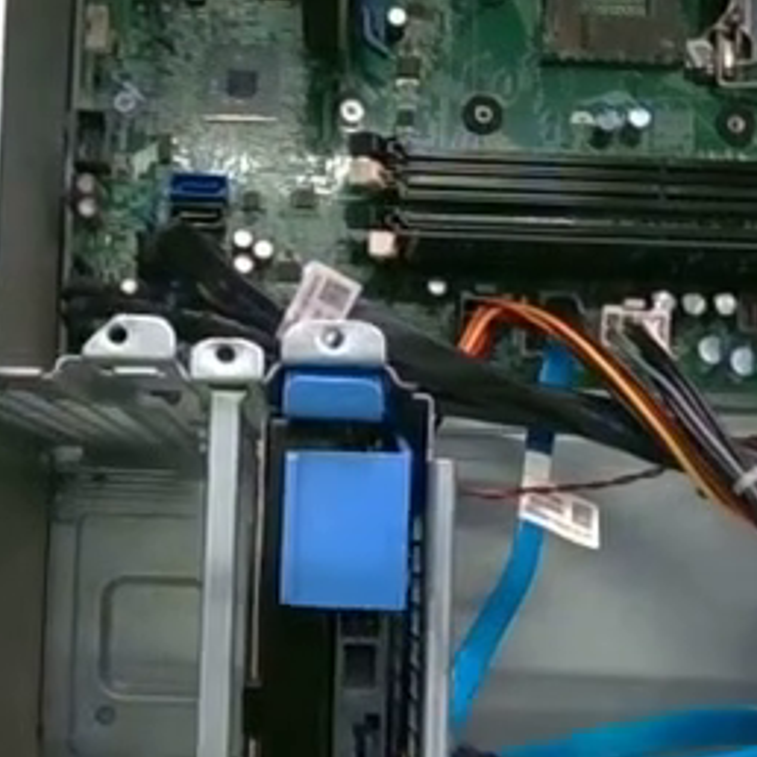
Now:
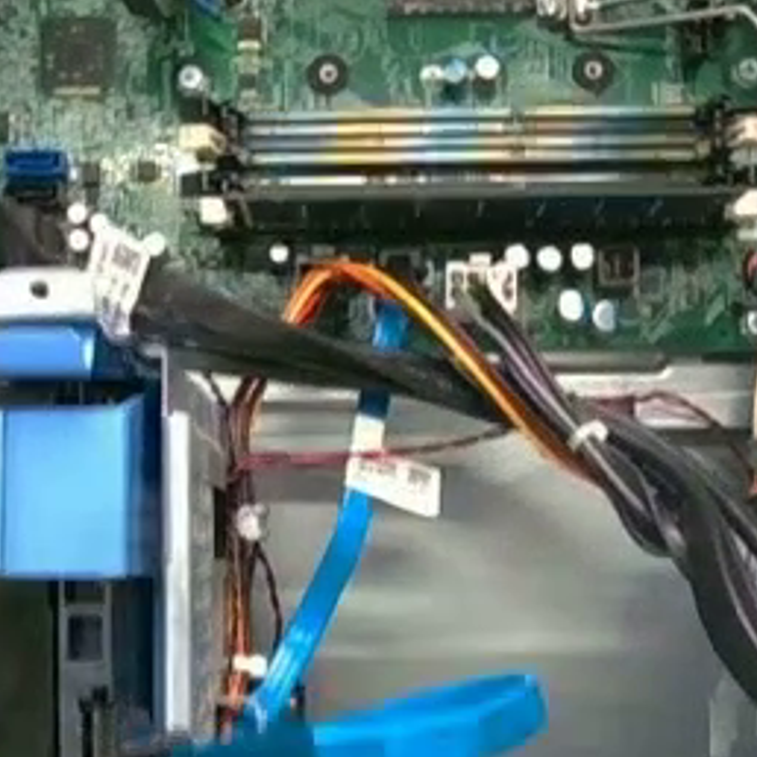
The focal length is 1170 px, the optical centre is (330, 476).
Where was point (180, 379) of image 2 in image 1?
[437, 424]
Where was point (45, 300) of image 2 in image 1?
[340, 349]
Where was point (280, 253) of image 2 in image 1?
[438, 287]
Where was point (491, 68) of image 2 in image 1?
[643, 118]
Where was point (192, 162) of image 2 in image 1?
[351, 194]
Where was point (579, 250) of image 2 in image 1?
[722, 298]
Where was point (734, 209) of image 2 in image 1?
out of view
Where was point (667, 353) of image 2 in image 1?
out of view
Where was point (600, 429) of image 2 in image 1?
out of view
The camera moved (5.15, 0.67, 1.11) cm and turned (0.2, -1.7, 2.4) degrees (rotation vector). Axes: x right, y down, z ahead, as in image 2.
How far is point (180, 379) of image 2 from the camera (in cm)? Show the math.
Match in image 1: (437, 424)
Lens distortion: small
With the camera's turn undone = (437, 424) rotated by (-0.2, 1.7, -2.4) degrees = (470, 423)
Shift in x = 470 - 180 = 290 px
Pixels from centre = 470 - 330 = 140 px
Depth = (focal length * move right - pixels from centre * move ahead) / shift = (1170 * 5.15 - 140 * 1.11) / 290 = (6025.5 - 155.4) / 290 = 5870.1 / 290 = 20.2 cm
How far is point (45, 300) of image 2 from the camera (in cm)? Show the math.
Match in image 1: (340, 349)
Lens distortion: small
With the camera's turn undone = (340, 349) rotated by (-0.2, 1.7, -2.4) degrees = (369, 352)
Shift in x = 369 - 45 = 324 px
Pixels from centre = 369 - 330 = 39 px
Depth = (focal length * move right - pixels from centre * move ahead) / shift = (1170 * 5.15 - 39 * 1.11) / 324 = (6025.5 - 43.29) / 324 = 5982.21 / 324 = 18.5 cm
